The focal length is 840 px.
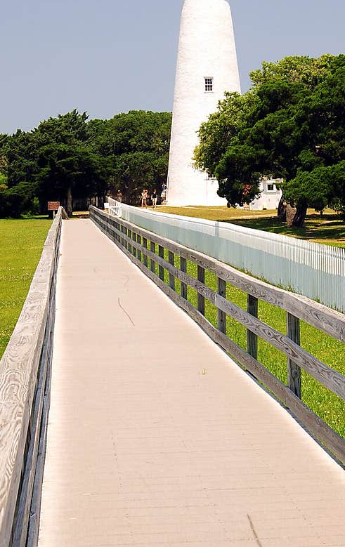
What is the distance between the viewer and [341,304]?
9504mm

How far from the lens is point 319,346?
1180 cm

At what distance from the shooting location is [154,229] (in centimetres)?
2542

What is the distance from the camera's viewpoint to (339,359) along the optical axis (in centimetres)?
1083

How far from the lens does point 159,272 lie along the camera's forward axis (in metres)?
15.6

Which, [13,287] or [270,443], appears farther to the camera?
[13,287]

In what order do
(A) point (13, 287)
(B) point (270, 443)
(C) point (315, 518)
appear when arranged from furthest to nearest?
(A) point (13, 287) > (B) point (270, 443) > (C) point (315, 518)

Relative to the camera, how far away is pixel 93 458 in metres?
5.55

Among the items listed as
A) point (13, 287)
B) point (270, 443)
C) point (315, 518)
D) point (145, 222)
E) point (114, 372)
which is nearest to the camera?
point (315, 518)

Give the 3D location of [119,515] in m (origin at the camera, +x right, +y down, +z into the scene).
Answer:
(-0.28, 1.27, 4.58)

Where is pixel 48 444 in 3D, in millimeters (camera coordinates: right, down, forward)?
(-838, 1153, 5851)

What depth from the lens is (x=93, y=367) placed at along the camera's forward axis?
8319 mm

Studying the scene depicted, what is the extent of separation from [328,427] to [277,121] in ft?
85.9

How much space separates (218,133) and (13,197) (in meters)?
22.7

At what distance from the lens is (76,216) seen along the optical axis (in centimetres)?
5764

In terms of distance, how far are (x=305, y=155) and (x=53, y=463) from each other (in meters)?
19.8

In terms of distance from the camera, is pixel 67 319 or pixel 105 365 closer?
pixel 105 365

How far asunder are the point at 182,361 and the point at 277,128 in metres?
21.5

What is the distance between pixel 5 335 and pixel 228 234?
5175 millimetres

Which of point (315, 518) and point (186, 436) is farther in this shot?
point (186, 436)

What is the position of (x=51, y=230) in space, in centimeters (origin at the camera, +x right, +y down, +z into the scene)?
(-287, -103, 2016)

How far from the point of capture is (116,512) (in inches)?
182

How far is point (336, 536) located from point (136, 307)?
8271 mm
